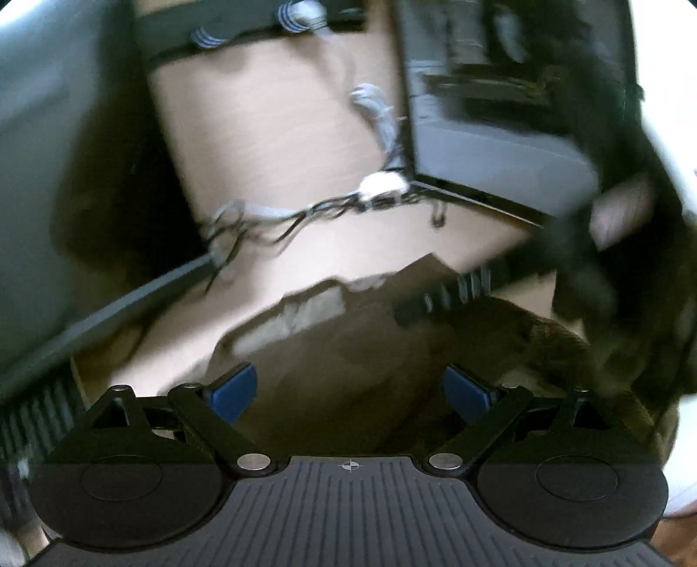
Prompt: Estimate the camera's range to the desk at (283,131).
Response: About 43.5 centimetres

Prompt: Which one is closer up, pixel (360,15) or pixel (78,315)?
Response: Pixel (78,315)

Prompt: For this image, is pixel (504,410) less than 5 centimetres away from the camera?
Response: No

